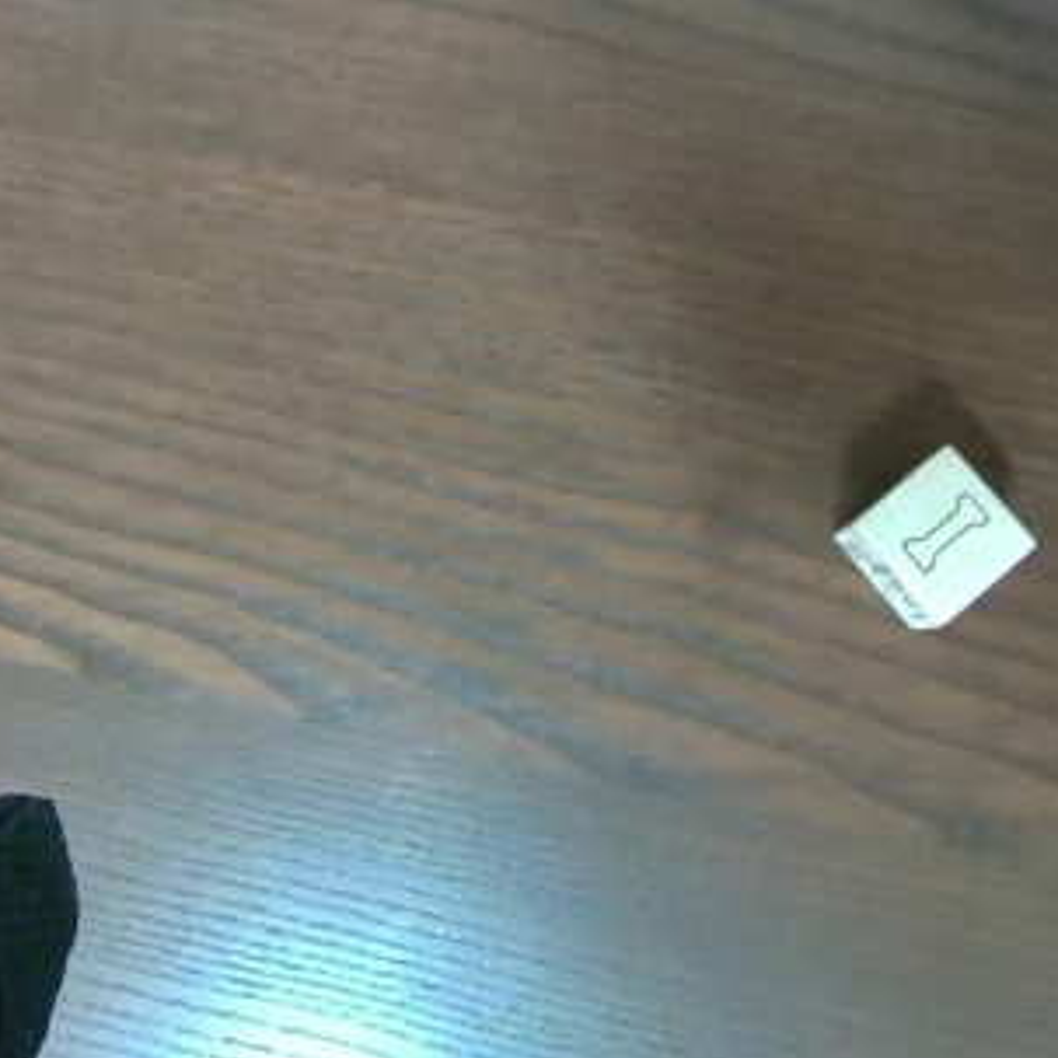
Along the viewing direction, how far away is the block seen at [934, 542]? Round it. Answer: Roughly 26 centimeters
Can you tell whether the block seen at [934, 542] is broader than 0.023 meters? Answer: Yes
